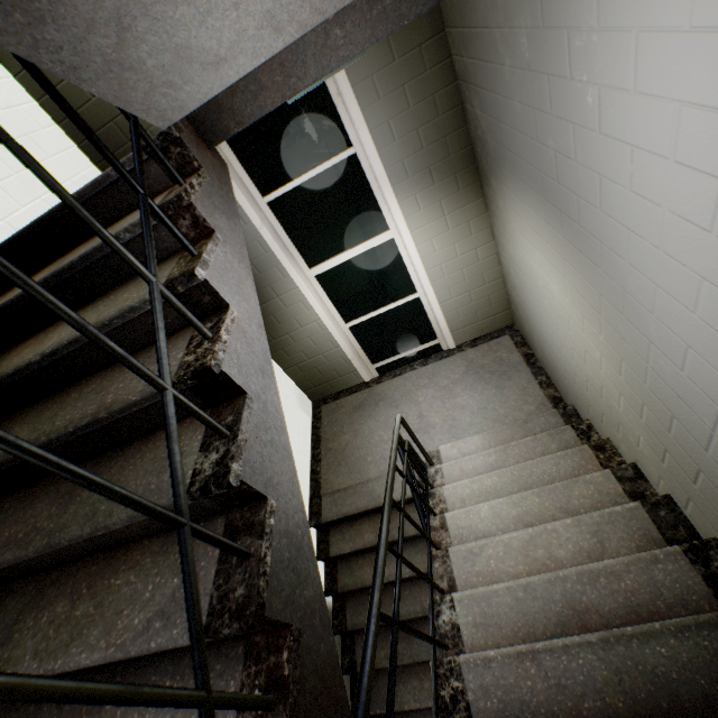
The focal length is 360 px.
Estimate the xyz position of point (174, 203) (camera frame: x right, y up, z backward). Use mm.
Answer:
(-687, 578, -1336)

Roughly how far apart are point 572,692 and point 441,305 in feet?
11.5

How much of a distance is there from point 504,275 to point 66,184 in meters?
4.11

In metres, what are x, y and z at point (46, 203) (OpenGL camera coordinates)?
(-2.19, 1.09, -2.52)

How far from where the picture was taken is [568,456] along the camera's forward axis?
2793 mm

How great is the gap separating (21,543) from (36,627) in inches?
10.9

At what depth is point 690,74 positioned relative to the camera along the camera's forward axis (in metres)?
0.93

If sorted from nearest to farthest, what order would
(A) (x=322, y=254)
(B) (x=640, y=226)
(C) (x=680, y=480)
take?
(B) (x=640, y=226), (C) (x=680, y=480), (A) (x=322, y=254)

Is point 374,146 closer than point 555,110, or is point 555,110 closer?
point 555,110

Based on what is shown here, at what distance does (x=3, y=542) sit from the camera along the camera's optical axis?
1296mm

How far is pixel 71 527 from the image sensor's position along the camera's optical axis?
117 centimetres

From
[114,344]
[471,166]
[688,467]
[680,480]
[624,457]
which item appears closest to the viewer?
[114,344]

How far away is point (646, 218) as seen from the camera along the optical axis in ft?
4.33

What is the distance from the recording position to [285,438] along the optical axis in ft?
4.41

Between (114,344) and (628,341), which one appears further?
(628,341)

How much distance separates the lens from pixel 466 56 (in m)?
2.47

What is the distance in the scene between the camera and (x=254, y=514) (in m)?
1.10

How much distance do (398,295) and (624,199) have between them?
10.1 feet

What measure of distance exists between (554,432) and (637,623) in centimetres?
161

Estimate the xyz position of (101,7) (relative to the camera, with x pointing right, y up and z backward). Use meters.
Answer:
(-0.61, 0.83, -0.85)

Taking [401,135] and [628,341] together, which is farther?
[401,135]

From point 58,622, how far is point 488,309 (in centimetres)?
441

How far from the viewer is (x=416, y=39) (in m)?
2.69
